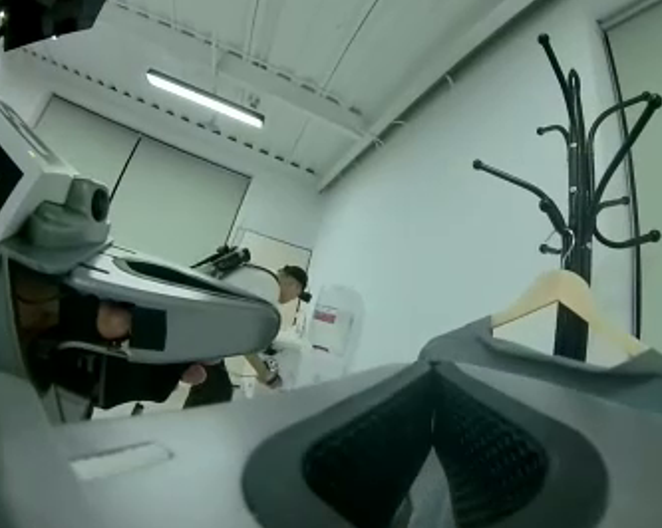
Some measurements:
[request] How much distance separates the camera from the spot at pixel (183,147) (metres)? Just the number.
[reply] 4.33
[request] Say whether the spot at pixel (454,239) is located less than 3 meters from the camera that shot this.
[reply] Yes.
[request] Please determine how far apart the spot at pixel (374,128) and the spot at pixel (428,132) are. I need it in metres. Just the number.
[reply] 0.84
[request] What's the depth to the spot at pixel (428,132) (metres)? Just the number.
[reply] 1.91
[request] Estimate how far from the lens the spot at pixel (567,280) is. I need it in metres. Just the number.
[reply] 0.33
